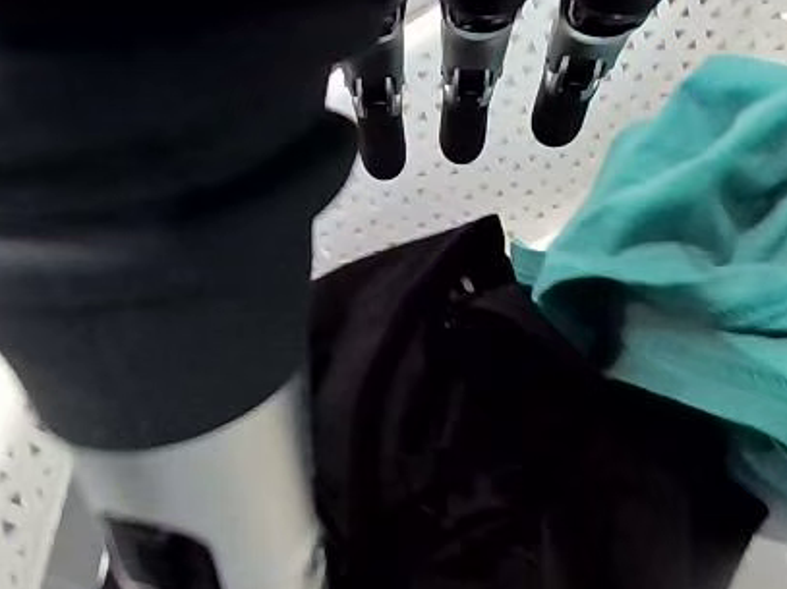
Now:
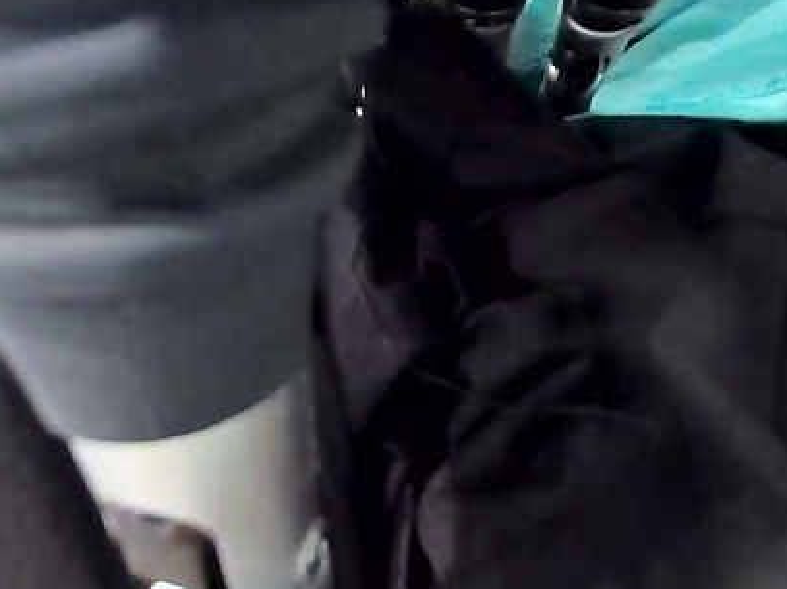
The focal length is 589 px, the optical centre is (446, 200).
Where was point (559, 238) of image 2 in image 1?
[527, 427]
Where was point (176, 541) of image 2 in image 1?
moved
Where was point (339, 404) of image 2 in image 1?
[382, 522]
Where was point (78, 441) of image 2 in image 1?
on the gripper
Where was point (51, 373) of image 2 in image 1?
on the gripper
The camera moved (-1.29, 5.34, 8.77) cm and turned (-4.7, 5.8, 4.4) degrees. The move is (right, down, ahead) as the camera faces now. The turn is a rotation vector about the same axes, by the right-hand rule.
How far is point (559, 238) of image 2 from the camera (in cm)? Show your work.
In image 1: (527, 427)
Lens distortion: small
With the camera's turn undone = (527, 427) rotated by (4.7, -5.8, -4.4) degrees = (480, 367)
Shift in y = 367 - 238 = 129 px
Pixels from centre = 367 - 200 = 167 px
Depth = (focal length * move down - pixels from centre * move ahead) / shift = (589 * 5.34 - 167 * 8.77) / 129 = (3145.26 - 1464.59) / 129 = 1680.67 / 129 = 13.0 cm
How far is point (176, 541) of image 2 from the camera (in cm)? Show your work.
In image 1: it moved, so can't triangulate
Depth by eye ≈ 7.3 cm
